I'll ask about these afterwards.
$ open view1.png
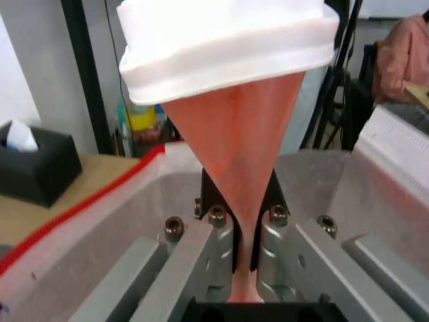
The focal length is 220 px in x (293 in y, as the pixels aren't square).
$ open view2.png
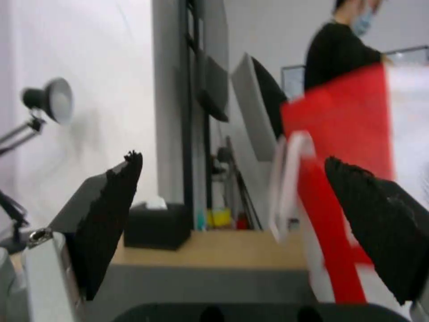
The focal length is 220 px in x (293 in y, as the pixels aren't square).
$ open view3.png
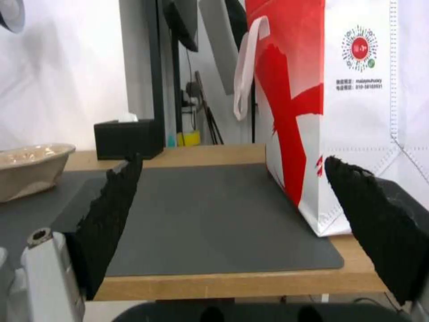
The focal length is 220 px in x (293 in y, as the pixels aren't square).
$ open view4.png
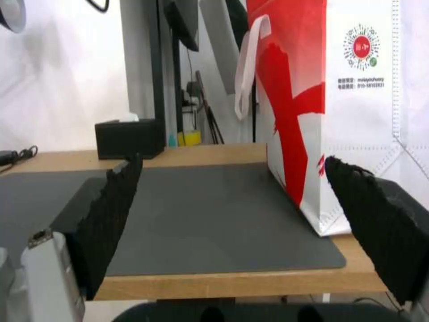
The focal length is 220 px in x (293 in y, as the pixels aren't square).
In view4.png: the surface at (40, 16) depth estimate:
32.7 inches
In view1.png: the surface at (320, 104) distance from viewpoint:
37.1 inches
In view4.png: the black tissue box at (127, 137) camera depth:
28.1 inches
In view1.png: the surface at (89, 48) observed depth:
27.1 inches
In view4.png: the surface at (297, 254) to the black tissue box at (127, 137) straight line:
23.8 inches
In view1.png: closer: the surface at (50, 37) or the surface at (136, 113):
The surface at (50, 37)
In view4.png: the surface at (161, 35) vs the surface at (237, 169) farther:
The surface at (161, 35)
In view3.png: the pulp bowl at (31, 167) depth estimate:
17.8 inches
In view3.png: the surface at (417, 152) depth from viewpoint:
10.9 inches
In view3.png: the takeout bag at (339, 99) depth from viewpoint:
11.1 inches
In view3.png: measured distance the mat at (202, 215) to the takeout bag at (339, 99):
9.8 inches
